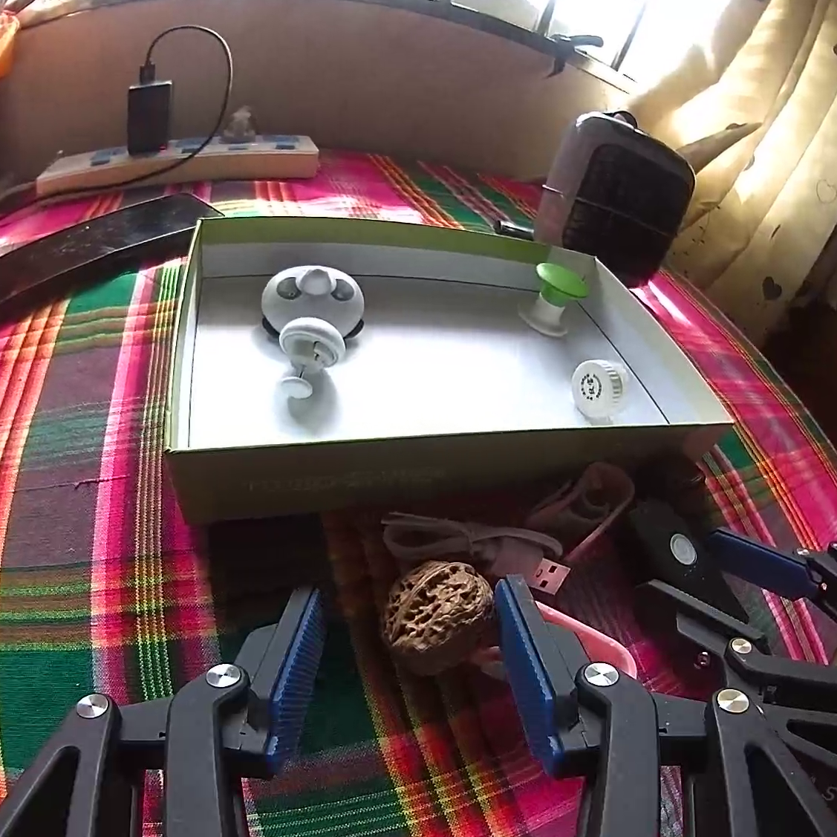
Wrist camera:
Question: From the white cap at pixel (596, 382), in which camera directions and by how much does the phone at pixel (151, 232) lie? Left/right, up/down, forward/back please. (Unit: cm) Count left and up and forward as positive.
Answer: [+23.6, +9.9, +1.5]

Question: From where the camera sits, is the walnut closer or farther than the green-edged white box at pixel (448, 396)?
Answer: closer

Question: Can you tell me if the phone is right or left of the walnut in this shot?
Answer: left

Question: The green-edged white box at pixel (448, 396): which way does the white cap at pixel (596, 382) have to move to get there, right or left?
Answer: left

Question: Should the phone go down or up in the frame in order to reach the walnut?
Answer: down

